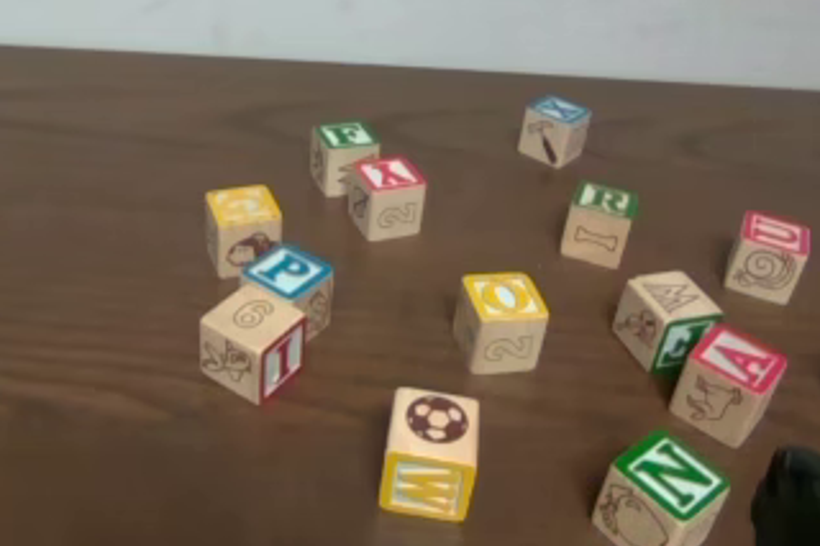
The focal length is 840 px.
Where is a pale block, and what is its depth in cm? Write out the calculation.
Position in the image: (429, 472)
Edge pixels: (423, 515), (440, 393)
Apparent span = √((440 − 423)² + (515 − 393)²) = 123 px
True span ≈ 4.1 cm
Depth = focal length × true span / apparent span = 840 × 4.1 / 123 = 28.0 cm
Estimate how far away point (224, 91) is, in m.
0.565
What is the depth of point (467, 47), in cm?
61.7
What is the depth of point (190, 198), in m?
0.449
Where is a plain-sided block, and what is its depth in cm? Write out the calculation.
Position in the image: (600, 221)
Edge pixels: (588, 259), (609, 188)
Apparent span = √((609 − 588)² + (259 − 188)²) = 74 px
True span ≈ 3.7 cm
Depth = focal length × true span / apparent span = 840 × 3.7 / 74 = 42.0 cm
